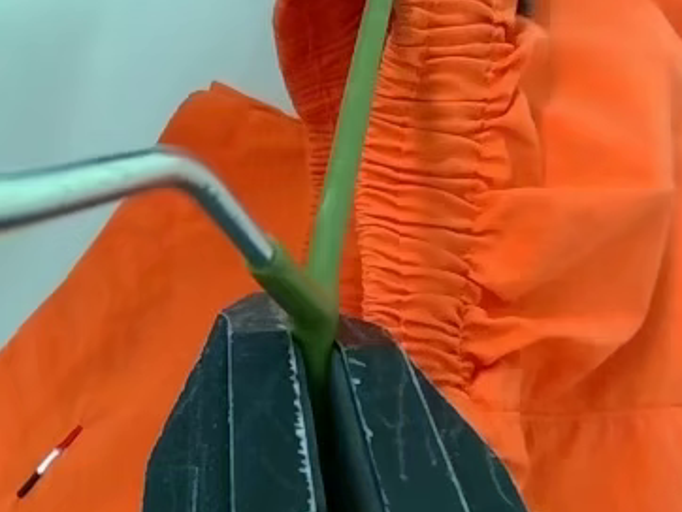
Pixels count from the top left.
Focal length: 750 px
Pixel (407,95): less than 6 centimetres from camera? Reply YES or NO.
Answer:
NO
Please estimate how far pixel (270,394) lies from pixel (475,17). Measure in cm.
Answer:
I'd say 8.3 centimetres.
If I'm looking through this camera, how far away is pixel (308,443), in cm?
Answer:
That's 6.3 centimetres.
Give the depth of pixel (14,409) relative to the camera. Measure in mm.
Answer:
238 millimetres.
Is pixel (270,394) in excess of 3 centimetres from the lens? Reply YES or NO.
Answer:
YES
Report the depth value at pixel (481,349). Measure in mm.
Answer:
129 millimetres or so.
